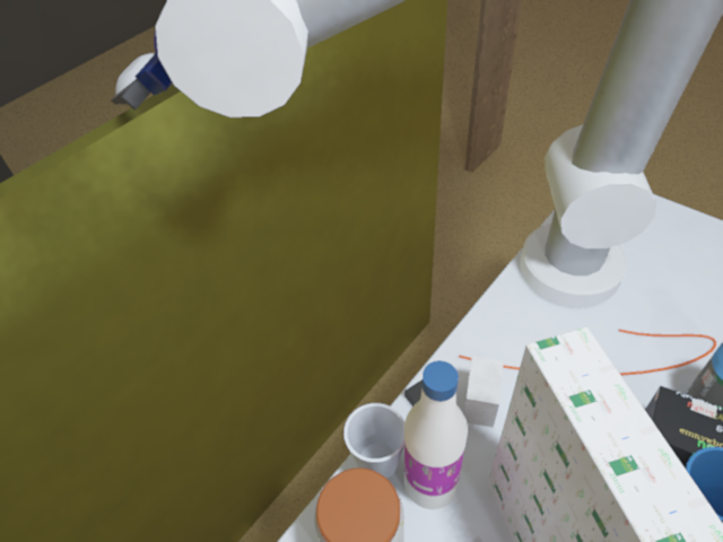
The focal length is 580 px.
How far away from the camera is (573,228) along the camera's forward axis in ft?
2.33

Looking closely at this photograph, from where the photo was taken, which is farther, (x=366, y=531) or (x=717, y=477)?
(x=717, y=477)

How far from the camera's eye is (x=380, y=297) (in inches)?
51.88

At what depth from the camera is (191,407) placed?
0.93m

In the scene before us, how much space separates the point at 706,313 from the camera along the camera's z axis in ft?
2.60

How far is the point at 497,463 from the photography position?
1.970 feet

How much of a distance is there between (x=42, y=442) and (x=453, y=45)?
2.48 meters

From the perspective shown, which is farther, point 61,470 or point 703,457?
point 61,470

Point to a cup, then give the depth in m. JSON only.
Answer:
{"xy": [375, 437], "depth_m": 0.685}

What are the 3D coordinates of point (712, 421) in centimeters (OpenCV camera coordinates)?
(36.7, 15.8, 61.1)

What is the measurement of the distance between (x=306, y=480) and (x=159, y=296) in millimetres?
793

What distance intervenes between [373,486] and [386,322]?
0.86 m

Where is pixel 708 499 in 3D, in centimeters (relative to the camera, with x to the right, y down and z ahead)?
(35.9, 23.7, 60.5)

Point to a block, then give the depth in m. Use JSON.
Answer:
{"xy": [484, 391], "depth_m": 0.670}

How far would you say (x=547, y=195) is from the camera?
1.99 metres

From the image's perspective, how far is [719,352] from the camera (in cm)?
62.2

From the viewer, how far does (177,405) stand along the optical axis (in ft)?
2.94

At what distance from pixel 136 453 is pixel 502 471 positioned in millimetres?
555

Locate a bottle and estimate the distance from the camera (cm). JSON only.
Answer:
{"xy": [435, 439], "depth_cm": 52.8}

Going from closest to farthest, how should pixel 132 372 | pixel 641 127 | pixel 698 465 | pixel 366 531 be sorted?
pixel 366 531 → pixel 698 465 → pixel 641 127 → pixel 132 372
